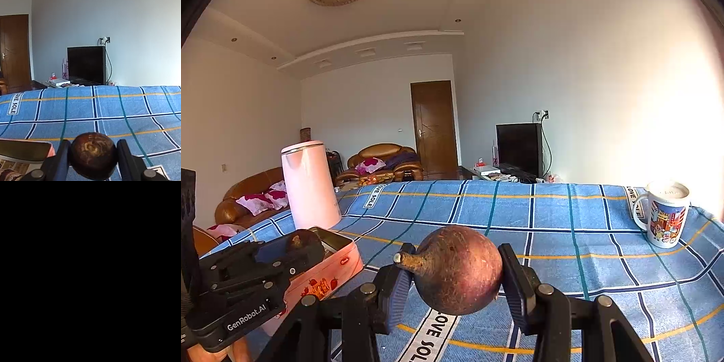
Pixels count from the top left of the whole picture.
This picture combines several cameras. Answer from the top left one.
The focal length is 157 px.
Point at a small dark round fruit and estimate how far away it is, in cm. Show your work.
Location: (93, 156)
Edge pixels: (71, 145), (116, 165)
Apparent span = sqrt((116 - 71)^2 + (165 - 145)^2) = 49 px
Physical span: about 3.5 cm
Distance from the camera = focal length * physical span / apparent span = 157 * 3.5 / 49 = 11.2 cm
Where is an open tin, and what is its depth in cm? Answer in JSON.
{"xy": [13, 147], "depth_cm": 24.0}
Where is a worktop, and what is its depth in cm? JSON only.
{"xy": [149, 113], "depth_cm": 42.2}
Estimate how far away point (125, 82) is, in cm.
172.9
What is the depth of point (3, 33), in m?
3.423
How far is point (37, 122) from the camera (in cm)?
38.4
